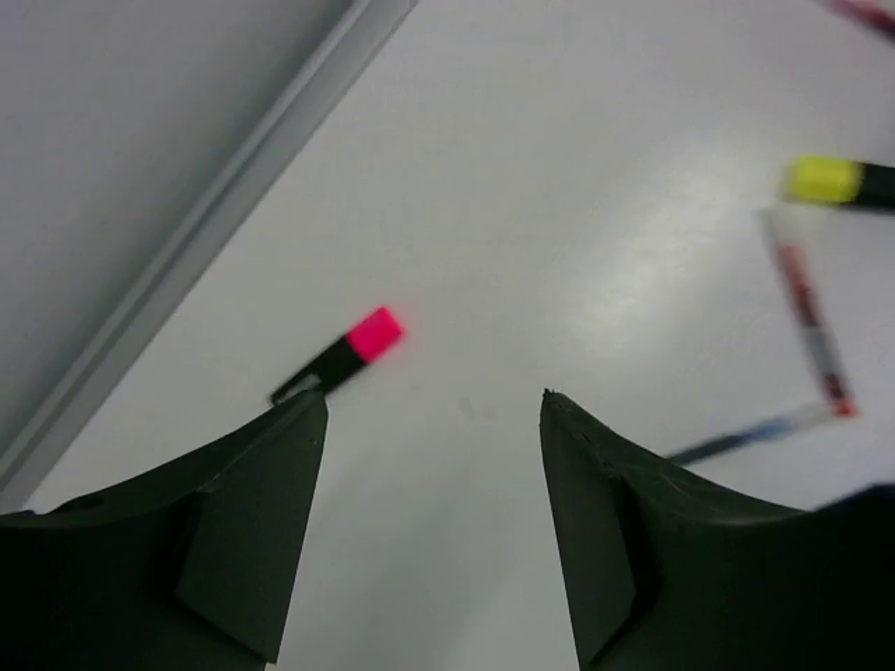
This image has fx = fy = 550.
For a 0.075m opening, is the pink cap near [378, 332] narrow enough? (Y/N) Y
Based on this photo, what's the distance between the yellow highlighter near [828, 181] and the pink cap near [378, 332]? 0.302m
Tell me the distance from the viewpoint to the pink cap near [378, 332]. 0.367m
